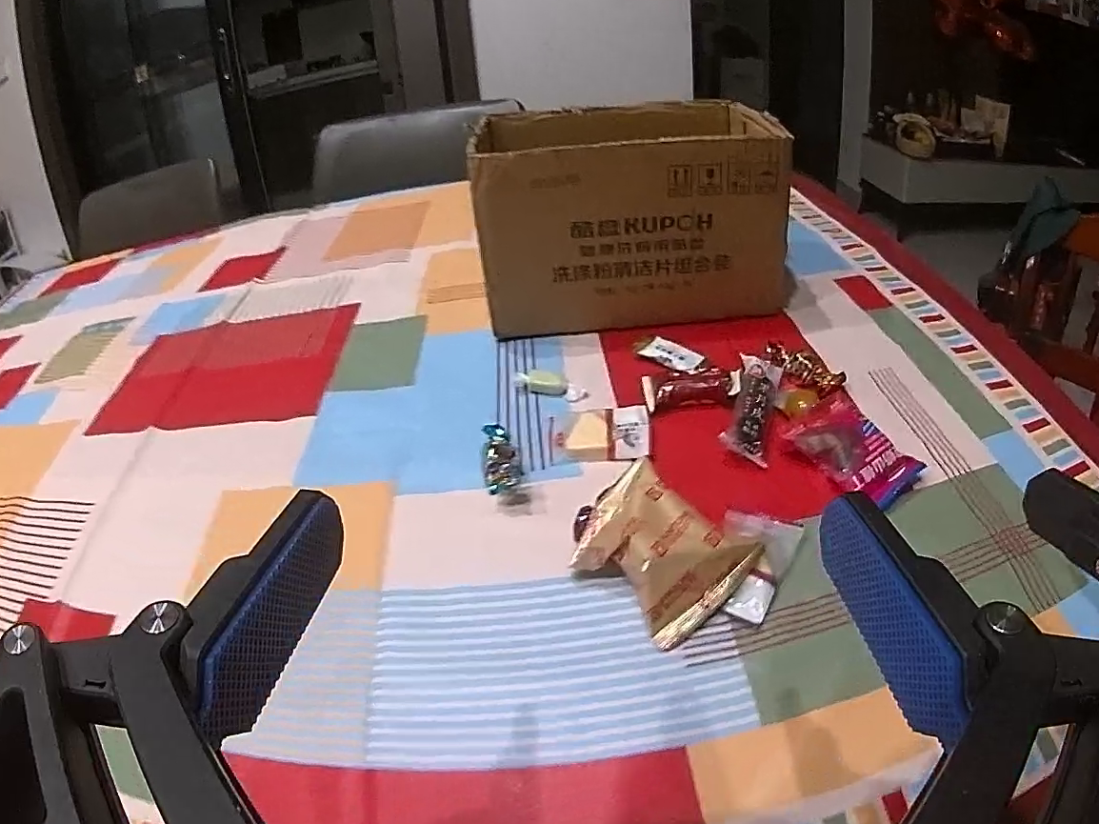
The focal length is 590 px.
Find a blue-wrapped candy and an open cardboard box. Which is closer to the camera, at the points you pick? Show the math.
Blue-wrapped candy: pixel (503, 463), depth ≈ 32.1 cm
Open cardboard box: pixel (631, 220), depth ≈ 40.9 cm
Comparison: 32.1 < 40.9
Answer: blue-wrapped candy
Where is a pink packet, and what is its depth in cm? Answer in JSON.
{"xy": [860, 458], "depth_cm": 29.3}
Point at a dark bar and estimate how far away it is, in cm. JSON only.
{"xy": [755, 411], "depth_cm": 34.2}
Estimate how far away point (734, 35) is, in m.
3.465
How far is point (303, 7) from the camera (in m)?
3.148
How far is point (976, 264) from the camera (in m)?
2.059
